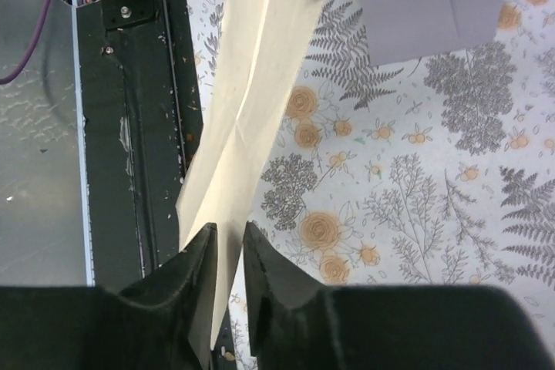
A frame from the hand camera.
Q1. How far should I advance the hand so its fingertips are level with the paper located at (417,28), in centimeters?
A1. 29 centimeters forward.

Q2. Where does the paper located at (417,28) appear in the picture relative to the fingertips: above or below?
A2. In the picture, the paper located at (417,28) is above the fingertips.

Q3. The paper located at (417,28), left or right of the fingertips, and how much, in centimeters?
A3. I'd say 21 centimeters right.

